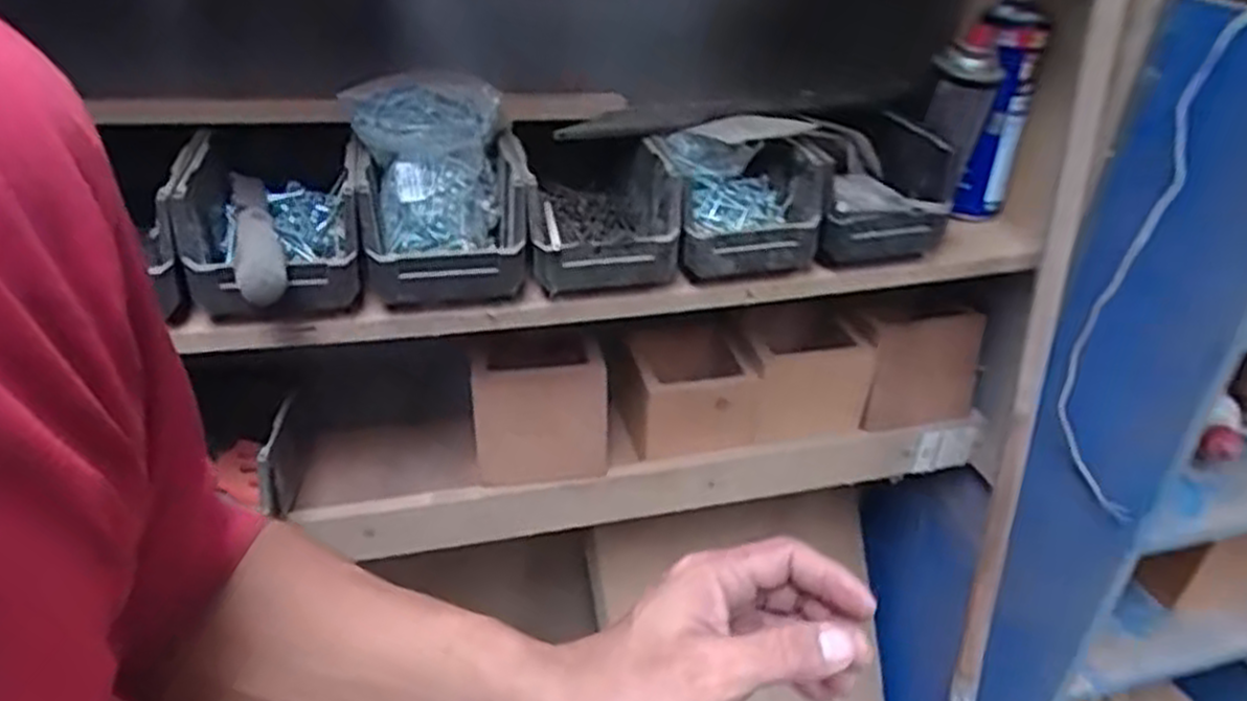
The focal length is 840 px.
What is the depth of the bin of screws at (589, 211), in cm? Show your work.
Edges: (598, 139), (598, 290)
Physical size ≈ 14.1 cm
Apparent size = 290 - 139 = 151 px
Distance = focal length · physical size / apparent size = 840 · 14.1 / 151 = 78.4 cm
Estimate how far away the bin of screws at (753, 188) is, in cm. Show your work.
Edges: (666, 162), (834, 162)
Physical size ≈ 15.4 cm
Apparent size = 834 - 666 = 168 px
Distance = focal length · physical size / apparent size = 840 · 15.4 / 168 = 77.0 cm
